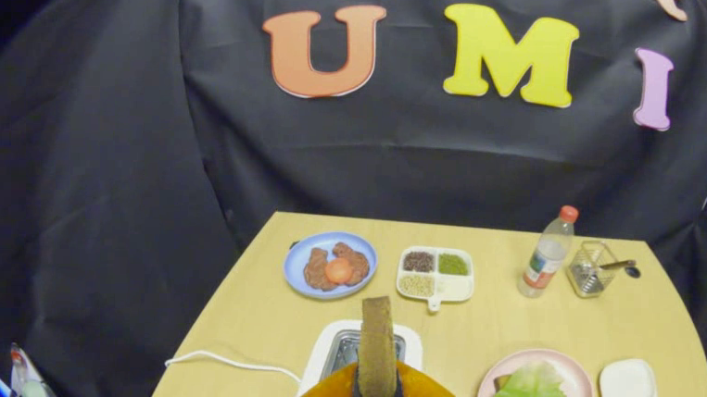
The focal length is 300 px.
Which side of centre, left or right, is the only one the plastic bottle at <552, 248> is present in?
Right

If the plastic bottle at <552, 248> were pushed sideways toward the image's middle, would it go left or right?
Left

